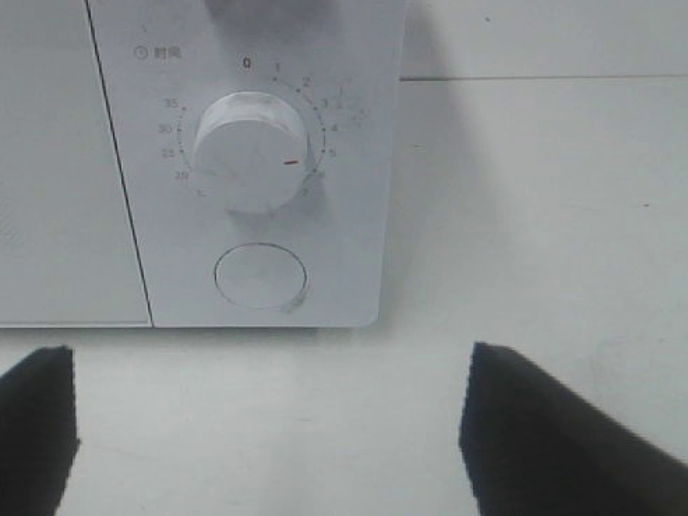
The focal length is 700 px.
Moving the microwave at (103, 116) toward the button at (261, 276): is that a move to the left or to the right in this view?
A. left
B. right
=> B
In image coordinates, must the button at (261, 276) move up or down to reach the microwave at (103, 116)?
A. up
B. down
=> A
